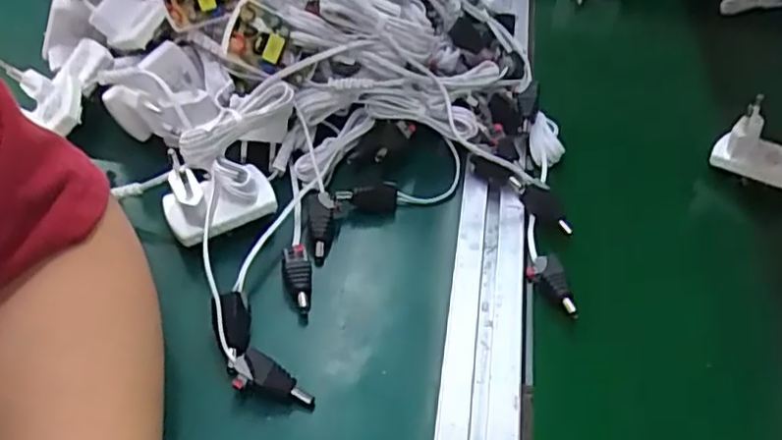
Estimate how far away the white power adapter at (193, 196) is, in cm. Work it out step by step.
Edges: (161, 199), (276, 199)
True size ≈ 6.5 cm
Apparent size = 276 - 161 = 115 px
Focal length ≈ 670 px
Depth = focal length × true size / apparent size = 670 × 6.5 / 115 = 37.9 cm
